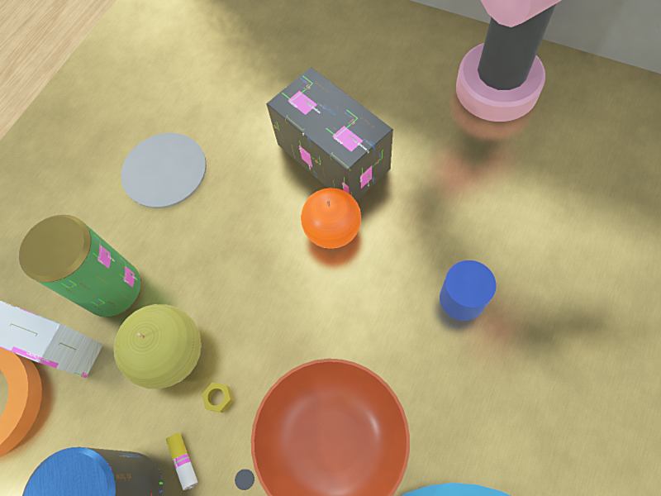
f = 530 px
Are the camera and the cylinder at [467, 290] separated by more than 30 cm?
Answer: yes
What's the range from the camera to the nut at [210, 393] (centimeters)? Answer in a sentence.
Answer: The estimated depth of the nut at [210, 393] from the camera is 52.6 cm.
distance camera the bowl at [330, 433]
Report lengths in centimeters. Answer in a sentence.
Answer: Along the camera's viewing axis, the bowl at [330, 433] is 50.8 cm out.
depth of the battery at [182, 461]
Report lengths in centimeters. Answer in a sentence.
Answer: The depth of the battery at [182, 461] is 49.8 cm.
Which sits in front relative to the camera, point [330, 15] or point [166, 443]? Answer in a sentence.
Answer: Between point [330, 15] and point [166, 443], the one that comes first in depth is point [166, 443].
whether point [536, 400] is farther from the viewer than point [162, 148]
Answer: no
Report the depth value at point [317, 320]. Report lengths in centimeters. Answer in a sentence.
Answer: The z-distance from the camera to point [317, 320] is 55.6 cm.
